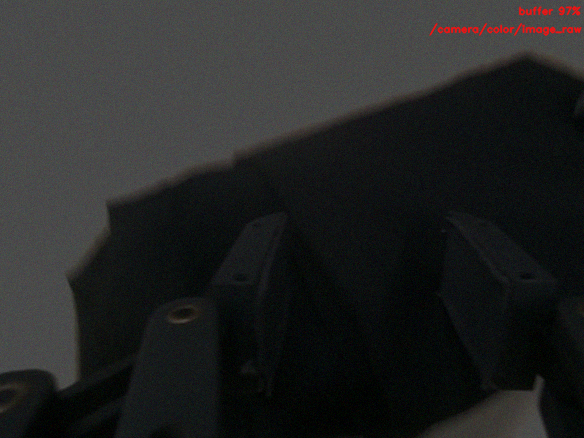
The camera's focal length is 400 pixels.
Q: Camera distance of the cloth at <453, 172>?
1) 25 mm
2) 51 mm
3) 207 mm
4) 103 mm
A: 3
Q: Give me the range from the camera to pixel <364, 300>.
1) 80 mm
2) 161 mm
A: 2
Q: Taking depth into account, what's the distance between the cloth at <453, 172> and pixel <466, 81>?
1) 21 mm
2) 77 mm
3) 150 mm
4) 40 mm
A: 2
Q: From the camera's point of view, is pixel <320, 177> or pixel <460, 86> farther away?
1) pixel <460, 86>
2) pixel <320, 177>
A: 1
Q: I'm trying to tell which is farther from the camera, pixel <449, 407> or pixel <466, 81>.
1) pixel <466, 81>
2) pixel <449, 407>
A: 1
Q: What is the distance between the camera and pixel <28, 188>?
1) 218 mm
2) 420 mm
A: 1
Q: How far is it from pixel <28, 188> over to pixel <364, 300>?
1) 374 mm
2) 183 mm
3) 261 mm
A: 2
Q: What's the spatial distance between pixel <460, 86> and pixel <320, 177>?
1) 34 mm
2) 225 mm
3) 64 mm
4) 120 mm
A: 4
